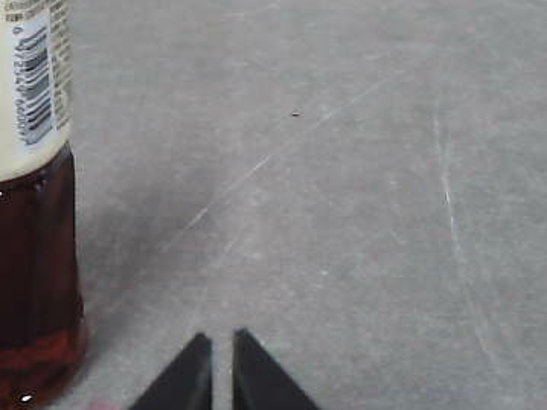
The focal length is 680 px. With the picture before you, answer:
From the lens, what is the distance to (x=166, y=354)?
27.2 cm

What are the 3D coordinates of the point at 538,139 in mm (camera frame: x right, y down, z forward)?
(170, -43, 459)

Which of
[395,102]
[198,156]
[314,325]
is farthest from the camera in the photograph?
[395,102]

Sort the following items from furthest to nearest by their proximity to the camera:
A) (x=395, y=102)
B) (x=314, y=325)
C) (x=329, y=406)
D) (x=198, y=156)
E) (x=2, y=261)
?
(x=395, y=102) → (x=198, y=156) → (x=314, y=325) → (x=329, y=406) → (x=2, y=261)

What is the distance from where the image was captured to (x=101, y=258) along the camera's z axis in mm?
313

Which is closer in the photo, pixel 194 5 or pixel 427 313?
pixel 427 313

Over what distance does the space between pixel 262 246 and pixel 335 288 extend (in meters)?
0.04

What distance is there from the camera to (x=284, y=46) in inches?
21.61

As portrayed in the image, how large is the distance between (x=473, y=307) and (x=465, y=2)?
46.3cm

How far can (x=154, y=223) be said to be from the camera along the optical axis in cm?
34.0

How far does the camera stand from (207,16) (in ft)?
1.93

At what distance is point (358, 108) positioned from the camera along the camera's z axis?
1.541ft

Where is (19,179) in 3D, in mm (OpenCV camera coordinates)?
(-72, -7, 190)

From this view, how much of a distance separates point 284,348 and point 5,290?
0.392 feet

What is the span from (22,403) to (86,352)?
0.04m

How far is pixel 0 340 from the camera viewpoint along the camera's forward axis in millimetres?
214

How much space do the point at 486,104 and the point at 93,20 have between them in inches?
12.34

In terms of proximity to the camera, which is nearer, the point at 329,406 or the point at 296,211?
the point at 329,406

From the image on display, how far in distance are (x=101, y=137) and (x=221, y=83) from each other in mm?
114

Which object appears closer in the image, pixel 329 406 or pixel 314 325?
pixel 329 406

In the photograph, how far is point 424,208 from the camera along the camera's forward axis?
378 millimetres

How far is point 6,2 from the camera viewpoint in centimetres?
16.3

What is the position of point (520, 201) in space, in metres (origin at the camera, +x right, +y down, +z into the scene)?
(0.136, -0.002, 0.394)
